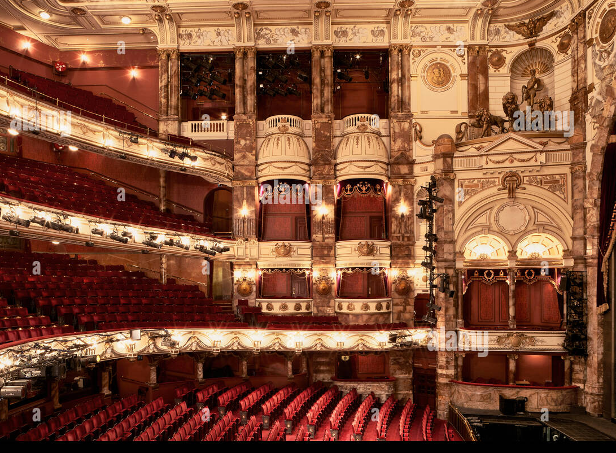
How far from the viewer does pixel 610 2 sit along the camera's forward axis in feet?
39.3

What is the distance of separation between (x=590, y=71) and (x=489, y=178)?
12.0ft

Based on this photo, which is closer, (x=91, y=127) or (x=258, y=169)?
(x=91, y=127)

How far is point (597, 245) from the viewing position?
40.8 feet

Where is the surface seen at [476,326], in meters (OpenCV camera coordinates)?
(4.65, 2.77, 13.88)

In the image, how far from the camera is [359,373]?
1516 centimetres

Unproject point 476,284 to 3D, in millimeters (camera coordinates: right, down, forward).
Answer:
(4770, 1642, 14220)

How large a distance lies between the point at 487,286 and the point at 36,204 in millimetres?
11651

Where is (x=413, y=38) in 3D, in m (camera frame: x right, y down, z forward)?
(3.37, -6.04, 15.95)

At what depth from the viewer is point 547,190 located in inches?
525

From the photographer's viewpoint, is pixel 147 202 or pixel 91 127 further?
pixel 147 202

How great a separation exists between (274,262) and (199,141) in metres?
4.74

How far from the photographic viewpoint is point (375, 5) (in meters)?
15.2

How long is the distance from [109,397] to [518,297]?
1107cm

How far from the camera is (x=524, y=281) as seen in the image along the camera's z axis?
45.3 feet

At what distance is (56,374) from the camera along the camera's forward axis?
767 centimetres

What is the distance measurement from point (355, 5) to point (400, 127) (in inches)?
156

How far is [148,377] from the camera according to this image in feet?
43.9

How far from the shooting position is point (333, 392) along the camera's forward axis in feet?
43.5

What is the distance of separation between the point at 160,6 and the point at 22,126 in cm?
625

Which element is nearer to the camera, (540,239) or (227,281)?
(540,239)
